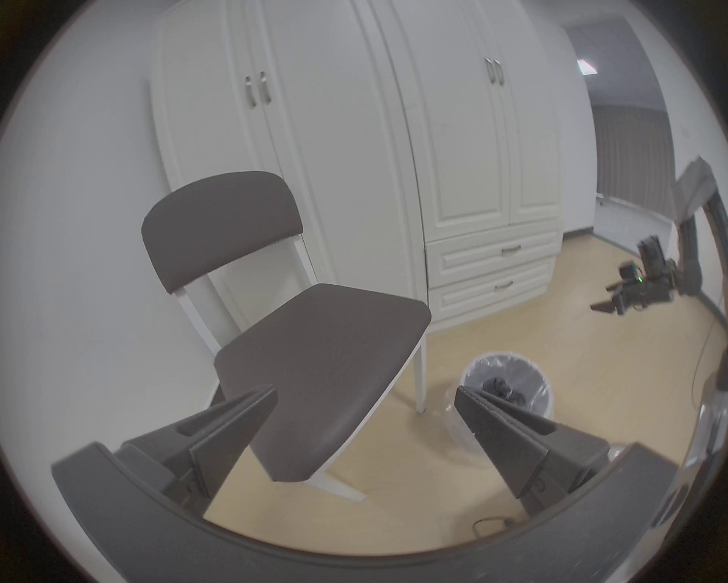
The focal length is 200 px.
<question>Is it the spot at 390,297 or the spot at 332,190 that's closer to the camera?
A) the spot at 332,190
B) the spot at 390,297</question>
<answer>B</answer>
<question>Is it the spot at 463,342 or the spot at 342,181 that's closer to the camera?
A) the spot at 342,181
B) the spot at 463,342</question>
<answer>A</answer>
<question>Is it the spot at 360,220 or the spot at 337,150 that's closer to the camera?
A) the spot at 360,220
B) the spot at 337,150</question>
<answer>B</answer>
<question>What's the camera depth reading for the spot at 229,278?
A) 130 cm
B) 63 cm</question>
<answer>B</answer>
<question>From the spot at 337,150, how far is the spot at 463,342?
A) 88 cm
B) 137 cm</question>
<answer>A</answer>
